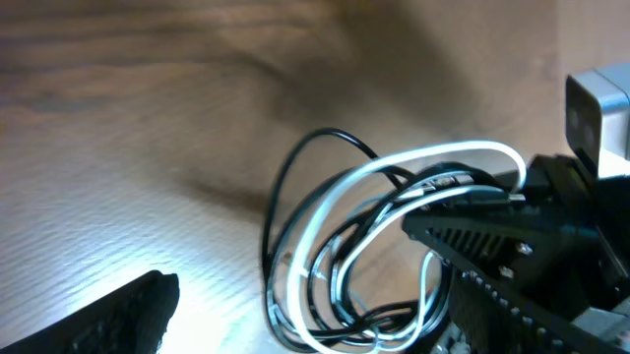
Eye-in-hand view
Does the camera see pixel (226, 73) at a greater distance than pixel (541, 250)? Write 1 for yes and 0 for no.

1

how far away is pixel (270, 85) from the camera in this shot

Depth: 0.249 m.

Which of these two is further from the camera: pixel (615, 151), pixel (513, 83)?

Pixel (513, 83) is further.

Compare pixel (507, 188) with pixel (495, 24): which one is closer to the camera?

It looks like pixel (507, 188) is nearer.

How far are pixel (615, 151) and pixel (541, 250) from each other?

Roughly 0.055 m.

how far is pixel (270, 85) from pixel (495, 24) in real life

The distance is about 0.423 m.

